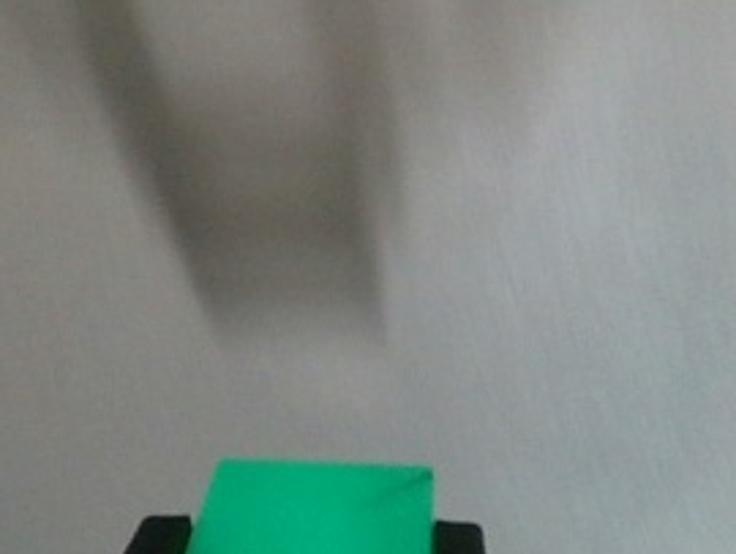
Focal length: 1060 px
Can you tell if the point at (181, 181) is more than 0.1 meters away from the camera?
Yes.
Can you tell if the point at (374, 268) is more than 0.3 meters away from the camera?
No.
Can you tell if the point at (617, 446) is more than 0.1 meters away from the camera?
Yes.
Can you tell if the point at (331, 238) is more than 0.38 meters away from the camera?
No.
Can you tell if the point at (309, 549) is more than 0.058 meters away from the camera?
Yes.
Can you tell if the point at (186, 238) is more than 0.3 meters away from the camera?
No.
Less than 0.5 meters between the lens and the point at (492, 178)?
Yes.
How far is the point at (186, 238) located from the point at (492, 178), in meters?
0.057 meters.
